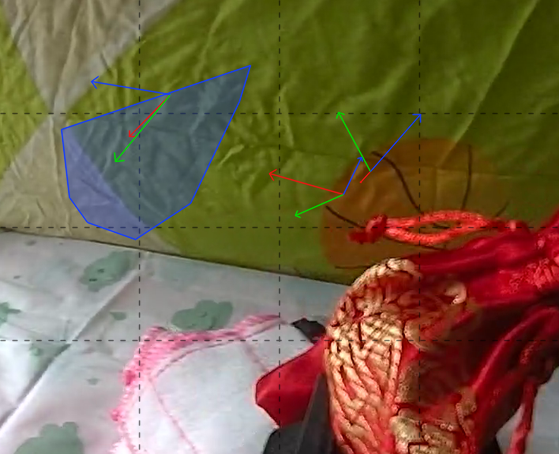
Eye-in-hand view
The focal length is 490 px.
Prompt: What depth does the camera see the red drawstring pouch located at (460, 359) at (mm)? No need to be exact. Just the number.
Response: 83

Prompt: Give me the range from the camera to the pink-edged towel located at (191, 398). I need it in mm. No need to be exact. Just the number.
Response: 190

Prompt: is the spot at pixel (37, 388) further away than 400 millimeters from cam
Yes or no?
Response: No.

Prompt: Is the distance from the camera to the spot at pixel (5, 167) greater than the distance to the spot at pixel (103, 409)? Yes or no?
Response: Yes.

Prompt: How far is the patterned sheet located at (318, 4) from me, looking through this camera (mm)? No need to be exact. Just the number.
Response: 309

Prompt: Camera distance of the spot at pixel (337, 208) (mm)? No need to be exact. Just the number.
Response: 373

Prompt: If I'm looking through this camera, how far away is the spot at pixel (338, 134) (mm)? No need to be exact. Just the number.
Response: 344

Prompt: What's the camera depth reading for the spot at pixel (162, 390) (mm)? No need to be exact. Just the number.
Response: 200

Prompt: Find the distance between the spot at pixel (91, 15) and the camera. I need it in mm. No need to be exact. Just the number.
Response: 346

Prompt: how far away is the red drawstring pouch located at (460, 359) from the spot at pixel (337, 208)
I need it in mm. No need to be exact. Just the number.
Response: 292

